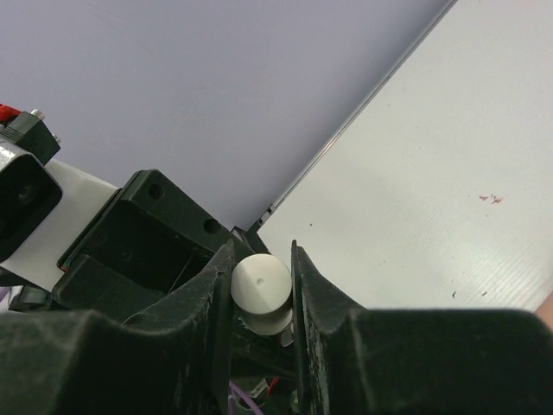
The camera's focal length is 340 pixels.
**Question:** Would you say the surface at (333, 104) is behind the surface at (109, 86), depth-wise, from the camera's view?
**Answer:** Yes

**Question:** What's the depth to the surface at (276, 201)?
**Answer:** 73.6 centimetres

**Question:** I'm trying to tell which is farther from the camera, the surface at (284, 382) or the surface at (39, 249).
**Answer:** The surface at (284, 382)

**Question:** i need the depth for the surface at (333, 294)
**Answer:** 9.1 centimetres

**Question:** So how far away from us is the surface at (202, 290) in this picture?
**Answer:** 9.5 centimetres

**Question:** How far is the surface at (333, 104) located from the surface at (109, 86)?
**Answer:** 41.4 centimetres

